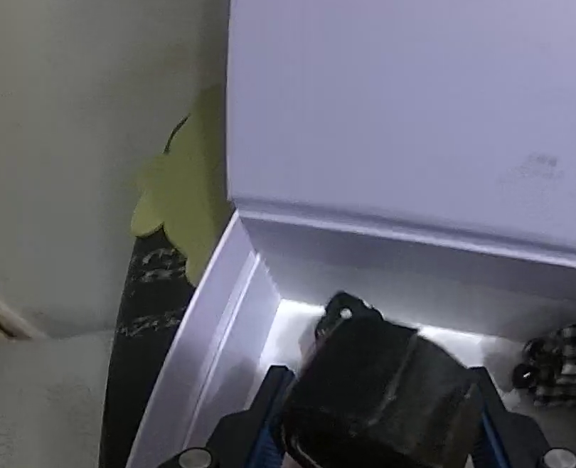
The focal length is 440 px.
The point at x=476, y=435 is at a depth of 8.6 cm.
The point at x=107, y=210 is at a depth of 40.4 cm.
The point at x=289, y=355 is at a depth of 16.4 cm.
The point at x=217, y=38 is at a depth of 26.7 cm.
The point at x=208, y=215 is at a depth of 22.1 cm.
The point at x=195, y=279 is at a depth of 20.0 cm.
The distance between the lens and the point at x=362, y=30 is 10.6 cm.
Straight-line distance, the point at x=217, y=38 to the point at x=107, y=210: 21.4 cm.
